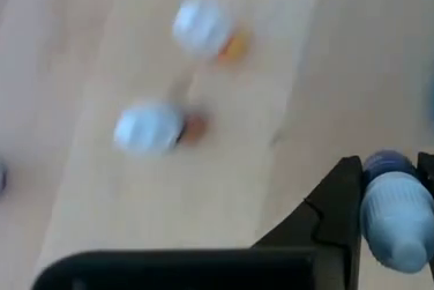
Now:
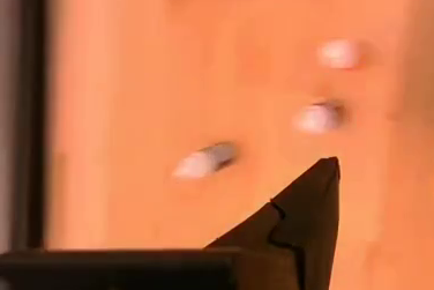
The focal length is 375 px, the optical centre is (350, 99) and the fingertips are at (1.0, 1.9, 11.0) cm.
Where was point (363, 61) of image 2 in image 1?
[241, 47]
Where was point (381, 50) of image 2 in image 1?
[272, 36]
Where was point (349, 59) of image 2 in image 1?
[219, 35]
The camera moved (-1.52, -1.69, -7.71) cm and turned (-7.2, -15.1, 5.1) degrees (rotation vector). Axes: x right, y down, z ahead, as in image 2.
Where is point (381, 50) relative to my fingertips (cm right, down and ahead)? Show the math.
Same point in image 1: (272, 36)
Lens distortion: small
Without the rotation = (272, 36) rotated by (7.2, 15.1, -5.1) degrees = (364, -9)
Disparity in y = -9 − 50 = -59 px
Pixels from centre = -9 − 99 = -108 px
Depth = (focal length × move down − pixels from centre × move ahead) / disparity = (375 × (-1.69) − (-108) × (-7.71)) / (-59) = (-633.75 − 832.68) / (-59) = -1466.43 / (-59) = 24.9 cm
Right of the camera = (x − centre x) × depth / focal length = (381 − 350) × 24.9 / 375 = 2.1 cm
Down from the camera = (y − centre y) × depth / focal length = (50 − 99) × 24.9 / 375 = -3.3 cm
Offset = (right, down, depth) − fingertips = (2.1, -3.3, 24.9) − (1.0, 1.9, 11.0) = (1.1, -5.2, 13.9) cm
Is that point where the fingertips would close? no
